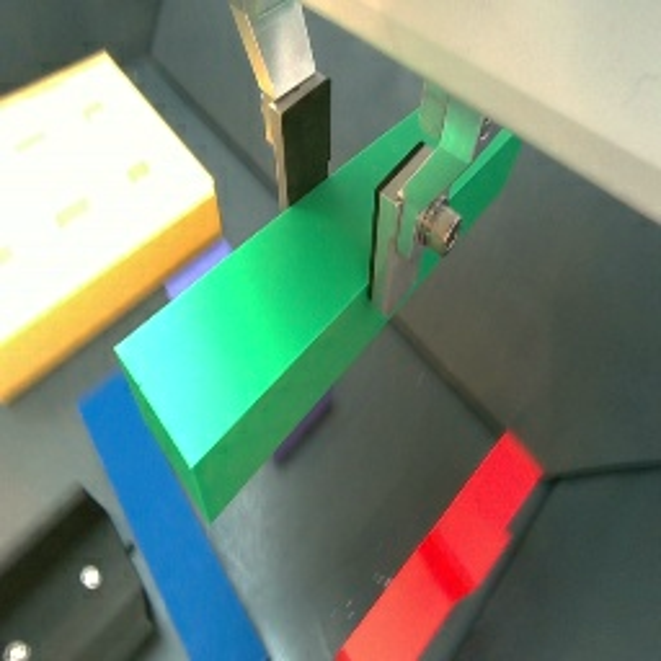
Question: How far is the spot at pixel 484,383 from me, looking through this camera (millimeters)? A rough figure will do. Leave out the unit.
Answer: 356

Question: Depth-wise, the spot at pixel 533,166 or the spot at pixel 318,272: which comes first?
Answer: spot at pixel 318,272

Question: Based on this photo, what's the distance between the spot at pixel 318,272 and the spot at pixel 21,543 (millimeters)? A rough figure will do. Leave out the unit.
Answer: 246

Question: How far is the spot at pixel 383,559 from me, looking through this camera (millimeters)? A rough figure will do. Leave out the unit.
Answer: 307

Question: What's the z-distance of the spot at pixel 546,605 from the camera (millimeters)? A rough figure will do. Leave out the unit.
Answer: 272

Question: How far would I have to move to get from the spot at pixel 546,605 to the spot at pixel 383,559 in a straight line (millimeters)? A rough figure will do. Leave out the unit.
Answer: 112

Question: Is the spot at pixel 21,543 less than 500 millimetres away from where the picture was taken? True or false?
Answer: true

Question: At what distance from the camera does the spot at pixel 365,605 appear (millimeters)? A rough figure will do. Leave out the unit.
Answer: 293

